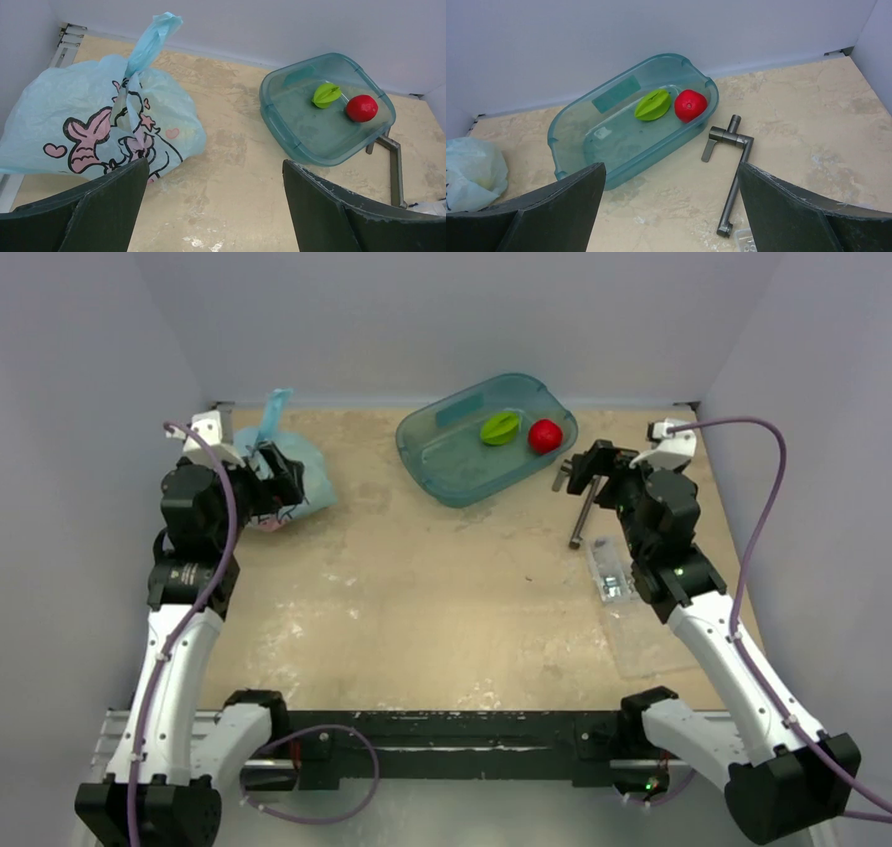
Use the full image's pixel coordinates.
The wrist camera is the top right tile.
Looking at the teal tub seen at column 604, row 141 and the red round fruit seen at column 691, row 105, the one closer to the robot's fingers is the red round fruit.
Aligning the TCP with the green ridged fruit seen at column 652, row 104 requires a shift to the left.
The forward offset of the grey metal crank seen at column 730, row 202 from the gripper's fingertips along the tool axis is 9.2 centimeters.
